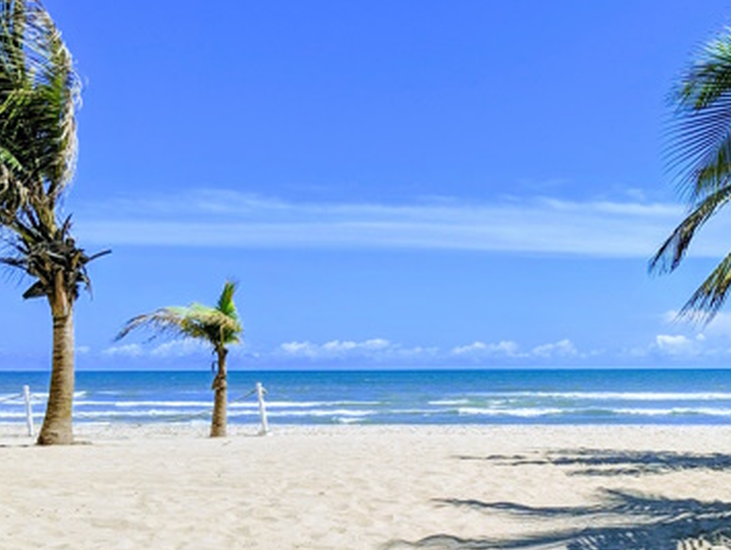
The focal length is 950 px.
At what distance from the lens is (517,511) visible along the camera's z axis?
7111mm

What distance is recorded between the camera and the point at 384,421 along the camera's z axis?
103ft

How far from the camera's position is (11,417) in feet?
127

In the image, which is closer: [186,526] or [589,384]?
[186,526]

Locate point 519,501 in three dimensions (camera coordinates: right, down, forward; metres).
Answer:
(1.27, 1.87, 7.66)

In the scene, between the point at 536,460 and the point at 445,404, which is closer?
the point at 536,460

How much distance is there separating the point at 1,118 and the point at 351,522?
9.26 m

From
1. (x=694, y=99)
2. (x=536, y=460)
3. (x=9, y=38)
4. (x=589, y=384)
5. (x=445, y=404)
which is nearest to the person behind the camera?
(x=694, y=99)

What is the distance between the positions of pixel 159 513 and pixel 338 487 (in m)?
1.83

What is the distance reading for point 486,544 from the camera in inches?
234

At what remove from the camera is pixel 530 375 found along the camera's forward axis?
68.9 metres

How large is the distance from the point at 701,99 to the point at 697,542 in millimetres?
3335

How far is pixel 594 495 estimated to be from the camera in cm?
794

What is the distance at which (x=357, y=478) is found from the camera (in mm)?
8879

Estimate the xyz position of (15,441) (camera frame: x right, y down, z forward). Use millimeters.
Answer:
(-6203, 3078, 18321)

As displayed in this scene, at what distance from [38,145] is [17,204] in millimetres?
894

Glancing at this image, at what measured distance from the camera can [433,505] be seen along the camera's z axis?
7.31 meters

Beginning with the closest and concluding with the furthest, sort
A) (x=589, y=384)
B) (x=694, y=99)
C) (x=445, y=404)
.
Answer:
(x=694, y=99)
(x=445, y=404)
(x=589, y=384)

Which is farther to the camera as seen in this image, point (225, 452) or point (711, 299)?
point (225, 452)

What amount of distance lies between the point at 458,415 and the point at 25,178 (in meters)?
24.2

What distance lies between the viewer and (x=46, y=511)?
23.1 feet

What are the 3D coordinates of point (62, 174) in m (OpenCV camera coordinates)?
(-4.04, -1.32, 14.14)

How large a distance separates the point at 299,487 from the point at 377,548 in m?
2.66
